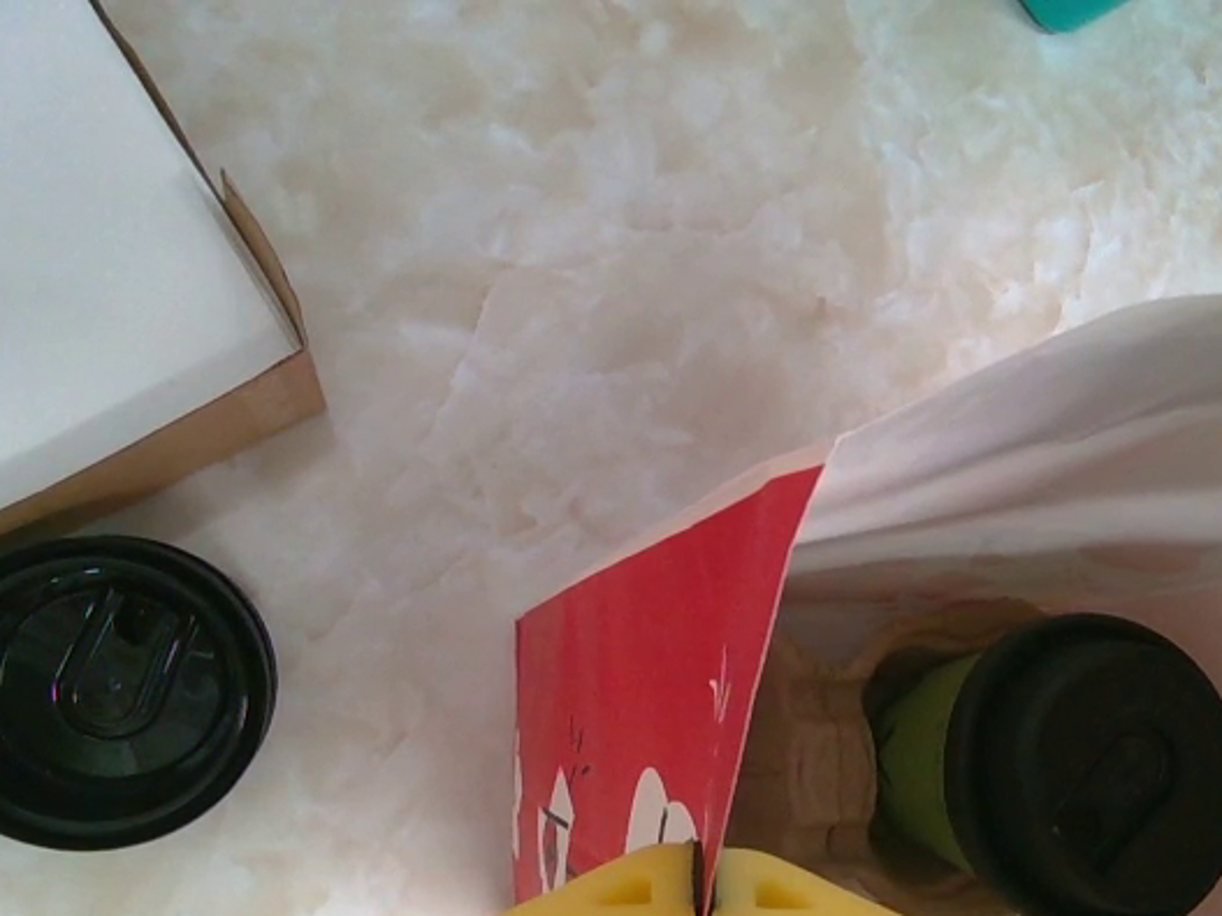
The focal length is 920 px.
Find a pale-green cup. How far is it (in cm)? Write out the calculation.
Location: (914, 754)
Edges: (990, 887), (1146, 629)
Apparent span = √((1146 − 990)² + (887 − 629)²) = 301 px
Actual span ≈ 8.3 cm
Depth = focal length × actual span / apparent span = 920 × 8.3 / 301 = 25.4 cm
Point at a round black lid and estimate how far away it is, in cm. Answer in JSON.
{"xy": [1090, 775], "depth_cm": 23.8}
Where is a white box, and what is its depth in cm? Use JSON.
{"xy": [91, 256], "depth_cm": 26.2}
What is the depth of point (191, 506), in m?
0.30
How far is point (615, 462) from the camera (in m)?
0.35
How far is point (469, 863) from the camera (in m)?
0.31
